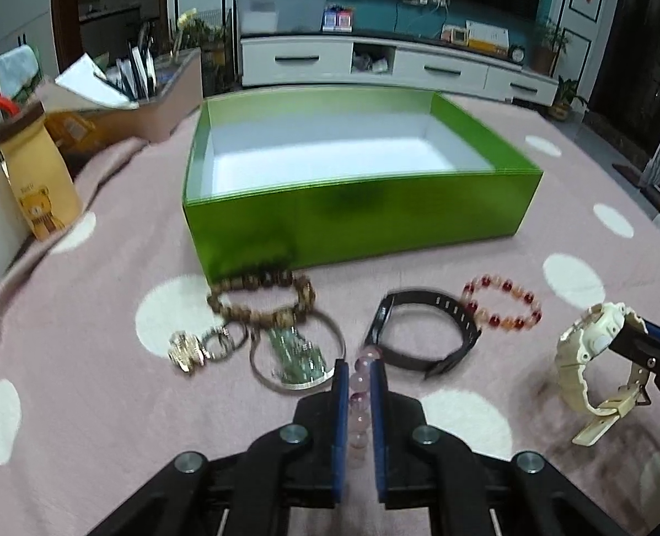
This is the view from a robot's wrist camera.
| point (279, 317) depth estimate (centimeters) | 20.4 |
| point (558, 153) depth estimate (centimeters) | 45.3 |
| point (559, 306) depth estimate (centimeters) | 23.0 |
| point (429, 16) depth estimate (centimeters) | 165.0 |
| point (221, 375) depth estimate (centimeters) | 18.8 |
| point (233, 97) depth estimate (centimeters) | 32.1 |
